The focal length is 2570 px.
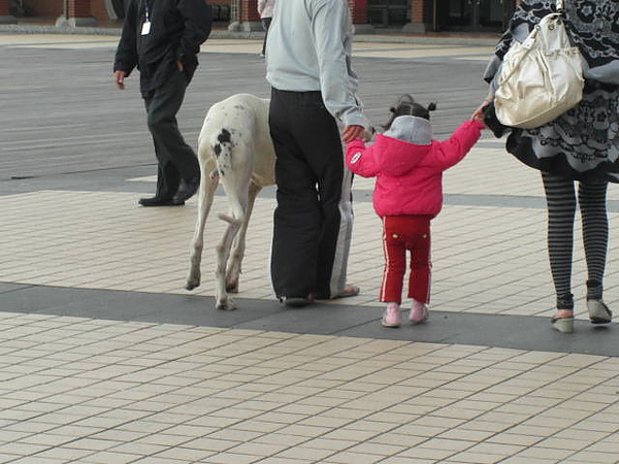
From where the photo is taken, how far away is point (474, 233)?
60.5 ft

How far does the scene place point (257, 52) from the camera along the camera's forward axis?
66.8 m

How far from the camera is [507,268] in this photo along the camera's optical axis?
16.2 metres

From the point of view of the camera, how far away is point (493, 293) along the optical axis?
14893 mm

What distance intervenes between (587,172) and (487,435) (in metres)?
3.02

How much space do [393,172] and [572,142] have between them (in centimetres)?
105

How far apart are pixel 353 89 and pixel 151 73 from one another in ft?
23.5

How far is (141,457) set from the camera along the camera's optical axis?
377 inches

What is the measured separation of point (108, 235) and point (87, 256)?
1.46m

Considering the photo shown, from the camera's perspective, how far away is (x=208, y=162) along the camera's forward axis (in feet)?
47.9

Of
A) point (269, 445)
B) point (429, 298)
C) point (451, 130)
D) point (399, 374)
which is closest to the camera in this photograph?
point (269, 445)

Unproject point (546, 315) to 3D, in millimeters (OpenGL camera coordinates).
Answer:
(1279, -449, -13874)

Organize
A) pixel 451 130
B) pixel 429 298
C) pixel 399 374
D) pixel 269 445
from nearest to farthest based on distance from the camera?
pixel 269 445 < pixel 399 374 < pixel 429 298 < pixel 451 130

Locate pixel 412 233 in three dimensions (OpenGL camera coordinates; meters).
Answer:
(0.53, -0.01, -13.36)

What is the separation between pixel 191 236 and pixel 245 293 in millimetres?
3360

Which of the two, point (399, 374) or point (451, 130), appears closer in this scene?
point (399, 374)

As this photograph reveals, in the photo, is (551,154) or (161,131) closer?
(551,154)

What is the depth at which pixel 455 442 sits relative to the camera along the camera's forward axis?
9843mm

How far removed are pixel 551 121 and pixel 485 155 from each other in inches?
581

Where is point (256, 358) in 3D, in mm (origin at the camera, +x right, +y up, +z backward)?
(-254, -604, -12281)

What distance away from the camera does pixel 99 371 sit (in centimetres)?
1191

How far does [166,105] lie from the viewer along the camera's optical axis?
20670 millimetres

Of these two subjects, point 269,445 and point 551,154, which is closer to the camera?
point 269,445
